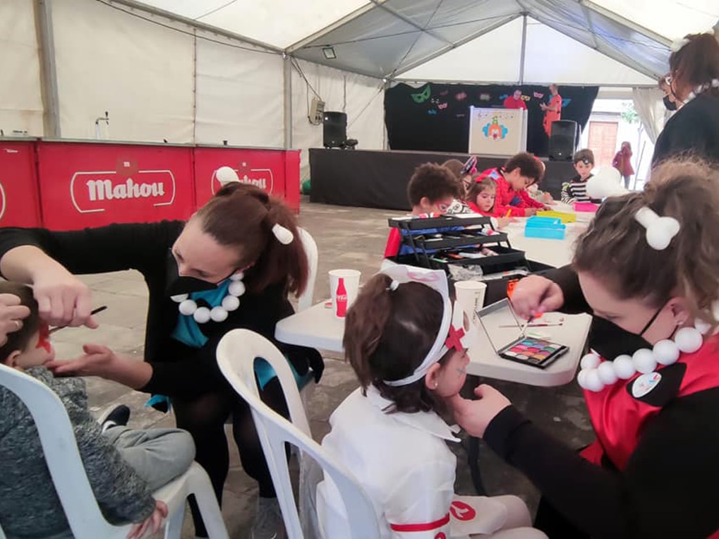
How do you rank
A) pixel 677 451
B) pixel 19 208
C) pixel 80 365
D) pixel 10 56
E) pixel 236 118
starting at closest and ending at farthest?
pixel 677 451 → pixel 80 365 → pixel 19 208 → pixel 10 56 → pixel 236 118

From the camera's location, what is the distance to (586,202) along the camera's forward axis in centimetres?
479

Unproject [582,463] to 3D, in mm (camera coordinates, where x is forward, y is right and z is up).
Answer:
(863, 350, -305)

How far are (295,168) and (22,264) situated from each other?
7609 mm

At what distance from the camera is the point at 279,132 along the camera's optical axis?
36.6 ft

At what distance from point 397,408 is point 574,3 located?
9.79 metres

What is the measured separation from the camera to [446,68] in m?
13.5

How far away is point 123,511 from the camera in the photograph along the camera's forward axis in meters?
1.05

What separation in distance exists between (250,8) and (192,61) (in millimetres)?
1237

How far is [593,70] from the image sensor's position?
1236 centimetres

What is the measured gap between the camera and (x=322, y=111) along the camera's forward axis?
1214 cm

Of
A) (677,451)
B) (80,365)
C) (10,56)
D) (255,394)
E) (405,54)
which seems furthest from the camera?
(405,54)

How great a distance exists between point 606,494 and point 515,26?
529 inches

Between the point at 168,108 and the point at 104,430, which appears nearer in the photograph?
the point at 104,430

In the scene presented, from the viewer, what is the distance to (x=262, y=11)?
29.4ft

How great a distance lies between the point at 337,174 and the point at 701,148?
27.2 feet

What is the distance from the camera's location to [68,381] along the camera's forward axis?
3.50 feet

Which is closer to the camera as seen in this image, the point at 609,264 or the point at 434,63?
the point at 609,264

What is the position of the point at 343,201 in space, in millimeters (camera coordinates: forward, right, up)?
(10483, -295, 1300)

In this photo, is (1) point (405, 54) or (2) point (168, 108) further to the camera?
(1) point (405, 54)

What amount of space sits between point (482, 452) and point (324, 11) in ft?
30.1

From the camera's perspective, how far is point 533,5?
439 inches

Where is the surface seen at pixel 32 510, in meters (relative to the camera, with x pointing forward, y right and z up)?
(1.01, -0.60, -0.44)
